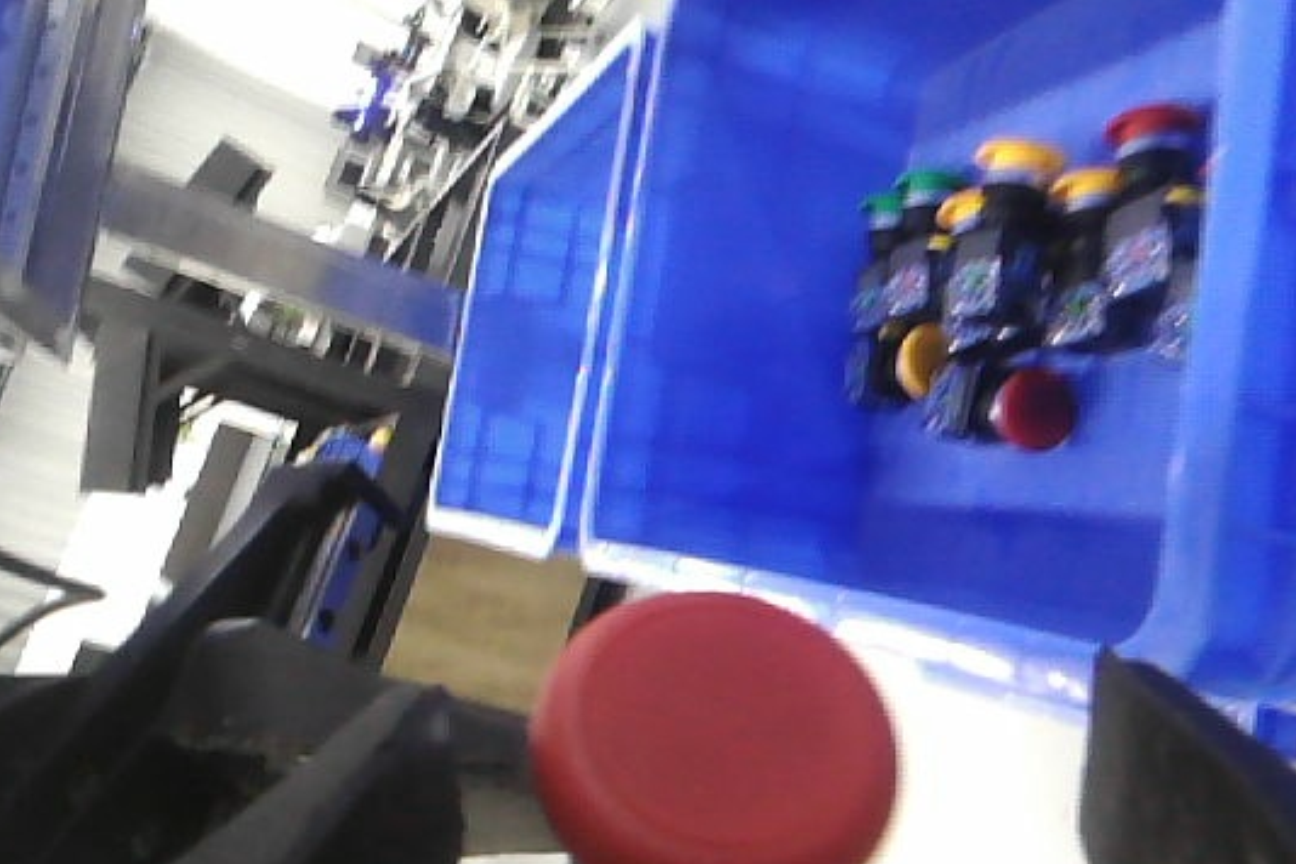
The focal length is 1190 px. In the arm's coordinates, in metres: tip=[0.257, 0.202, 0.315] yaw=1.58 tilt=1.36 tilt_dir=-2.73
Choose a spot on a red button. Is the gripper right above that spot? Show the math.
Red button: at (712, 741)
Going straight down, the gripper lands at: (775, 762)
Offset right in the picture ≈ -0.004 m
Offset up in the picture ≈ 0.003 m
Picture right, in the arm's axes = (cos(yaw), sin(yaw)) = (cos(1.58), sin(1.58)) = (-0.009, 1.000)
Picture up, in the arm's axes = (-sin(yaw), cos(yaw)) = (-1.000, -0.009)
Move = offset right * picture right + offset up * picture up = -0.004 * (-0.009, 1.000) + 0.003 * (-1.000, -0.009) = (-0.003, -0.004) m
Target = tip + move = (0.257, 0.202) + (-0.003, -0.004) = (0.254, 0.198) m
Length of the move = sqrt((-0.003)^2 + (-0.004)^2) = 0.005 m
Lined up (within 0.02 m)? 0.005 < 0.02, so yes
